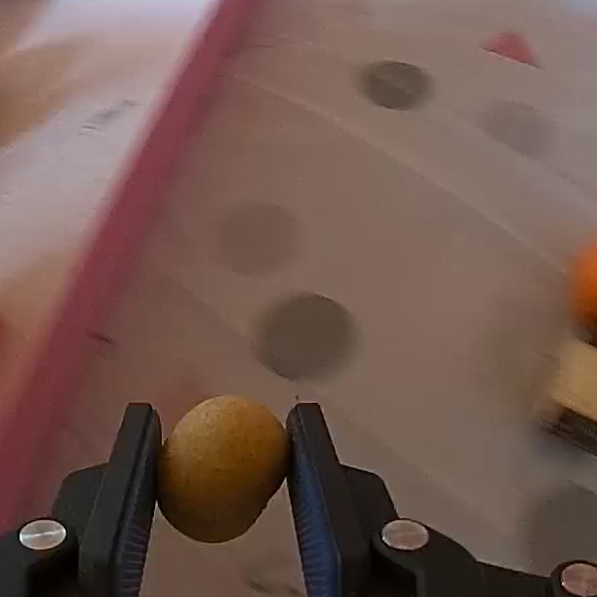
To fit around the speckled yellow fruit at (225,454), the fingers should spread 2.2 centimetres.
Measured in 3D, the distance from the speckled yellow fruit at (225,454) to the pink tray at (100,48) is 24.4 centimetres.
The pink tray has a depth from the camera of 28.9 centimetres.
